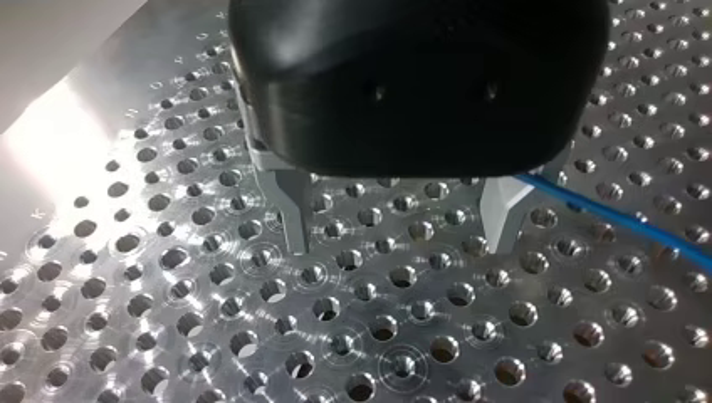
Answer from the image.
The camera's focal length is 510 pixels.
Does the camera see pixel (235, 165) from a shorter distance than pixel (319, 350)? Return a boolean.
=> False
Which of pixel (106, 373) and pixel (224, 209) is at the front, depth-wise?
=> Pixel (106, 373).
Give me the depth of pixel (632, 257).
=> About 0.174 meters.
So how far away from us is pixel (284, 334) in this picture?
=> About 0.165 meters.
